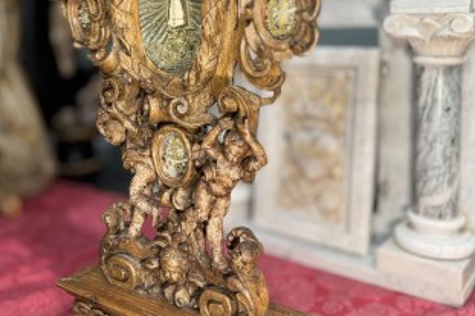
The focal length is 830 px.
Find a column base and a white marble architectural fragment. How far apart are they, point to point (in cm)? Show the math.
Column base: at (436, 237), depth ≈ 77.8 cm
White marble architectural fragment: at (323, 150), depth ≈ 86.4 cm
Gap across the image ≈ 11.9 cm
Depth gap = 86.4 - 77.8 = 8.6 cm
Total distance = √(gap across the image² + depth gap²) = √(11.9² + 8.6²) = 14.7 cm
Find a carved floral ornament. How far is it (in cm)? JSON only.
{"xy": [187, 19], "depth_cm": 63.4}
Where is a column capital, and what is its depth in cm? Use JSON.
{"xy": [436, 34], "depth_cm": 73.4}
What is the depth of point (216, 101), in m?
0.629
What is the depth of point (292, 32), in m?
0.584
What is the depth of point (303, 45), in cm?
58.8
